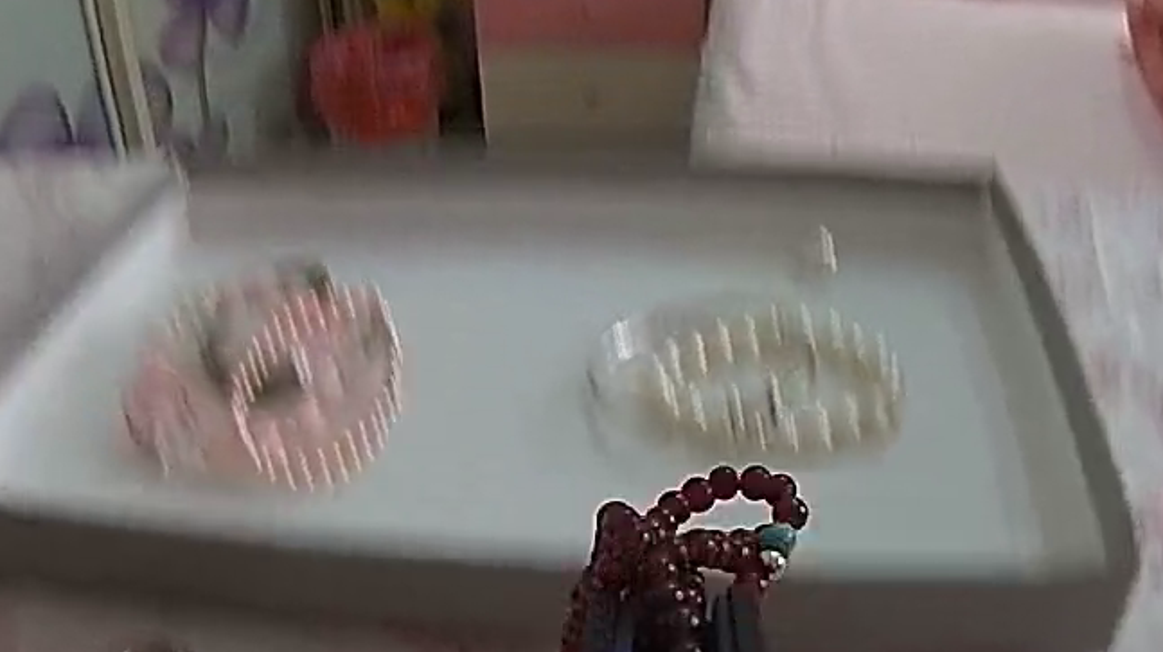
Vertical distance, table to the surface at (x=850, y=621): 1.9cm
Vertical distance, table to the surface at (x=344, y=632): 0.0cm
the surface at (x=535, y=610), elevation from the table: 1.8cm
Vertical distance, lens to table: 20.3cm
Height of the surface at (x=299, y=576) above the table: 2.3cm
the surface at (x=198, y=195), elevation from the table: 1.9cm
